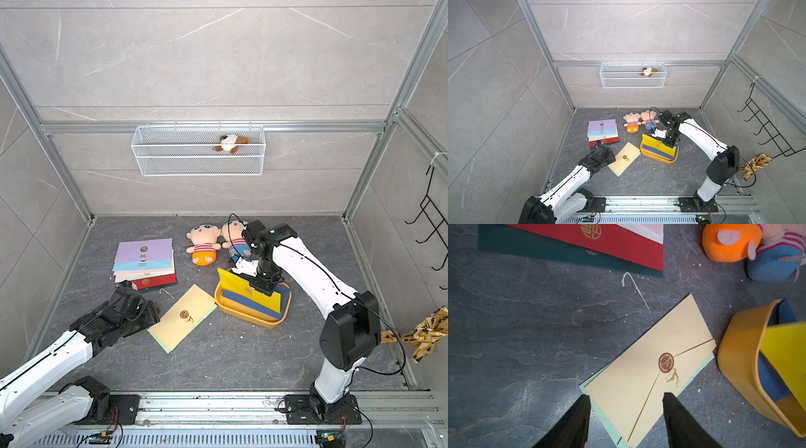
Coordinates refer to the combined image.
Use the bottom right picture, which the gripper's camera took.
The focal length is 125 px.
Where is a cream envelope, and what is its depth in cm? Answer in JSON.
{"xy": [641, 369], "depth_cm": 18.5}
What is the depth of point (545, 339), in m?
0.142
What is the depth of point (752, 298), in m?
0.298
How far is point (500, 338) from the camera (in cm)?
12.8
